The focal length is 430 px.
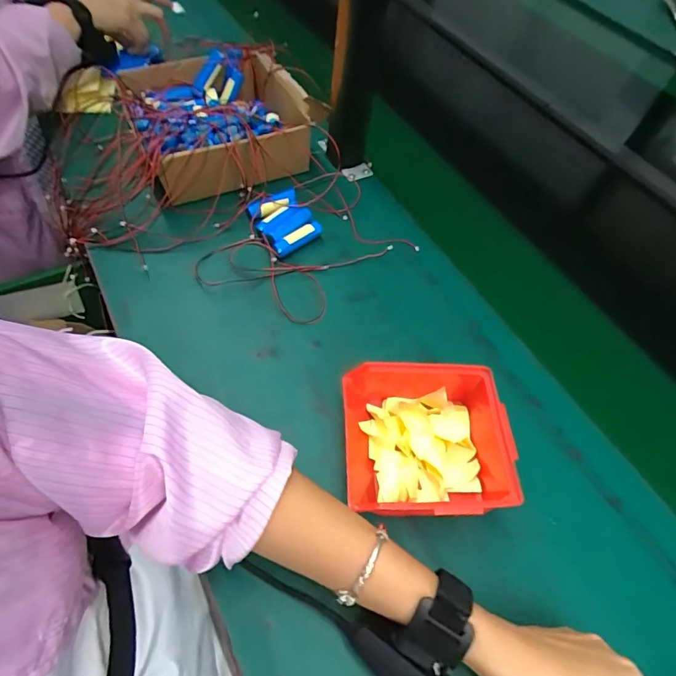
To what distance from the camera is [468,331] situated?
48.9 centimetres

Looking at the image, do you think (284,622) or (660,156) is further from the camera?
(660,156)

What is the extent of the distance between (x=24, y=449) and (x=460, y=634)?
0.843ft

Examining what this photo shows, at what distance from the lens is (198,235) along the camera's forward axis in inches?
20.97

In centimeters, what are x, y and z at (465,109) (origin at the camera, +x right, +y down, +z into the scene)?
(32.9, -59.1, 111.9)

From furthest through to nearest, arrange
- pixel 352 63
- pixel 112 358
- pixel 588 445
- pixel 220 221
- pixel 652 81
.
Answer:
pixel 652 81 → pixel 352 63 → pixel 220 221 → pixel 588 445 → pixel 112 358

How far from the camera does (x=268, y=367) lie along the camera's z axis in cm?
44.4

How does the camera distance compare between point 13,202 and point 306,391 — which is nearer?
point 306,391

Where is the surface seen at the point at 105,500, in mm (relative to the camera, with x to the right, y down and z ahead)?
(-130, 91, 242)

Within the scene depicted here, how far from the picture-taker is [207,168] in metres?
0.513

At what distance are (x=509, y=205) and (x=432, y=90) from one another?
22.31 inches

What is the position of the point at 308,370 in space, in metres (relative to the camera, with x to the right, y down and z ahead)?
(-0.030, 0.034, 0.449)

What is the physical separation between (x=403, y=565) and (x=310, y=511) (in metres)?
0.069

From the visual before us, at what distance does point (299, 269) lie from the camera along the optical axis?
1.684ft

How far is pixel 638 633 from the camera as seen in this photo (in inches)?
13.18

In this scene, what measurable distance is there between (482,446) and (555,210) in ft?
4.097

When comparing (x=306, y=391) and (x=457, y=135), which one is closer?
(x=306, y=391)

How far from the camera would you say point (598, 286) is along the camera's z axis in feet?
5.024

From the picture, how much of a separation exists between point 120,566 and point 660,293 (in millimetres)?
1705

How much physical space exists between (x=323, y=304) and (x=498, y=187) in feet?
3.751

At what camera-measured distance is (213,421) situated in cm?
28.1

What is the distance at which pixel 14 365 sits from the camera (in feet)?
0.667

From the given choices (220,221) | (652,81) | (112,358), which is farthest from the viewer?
(652,81)
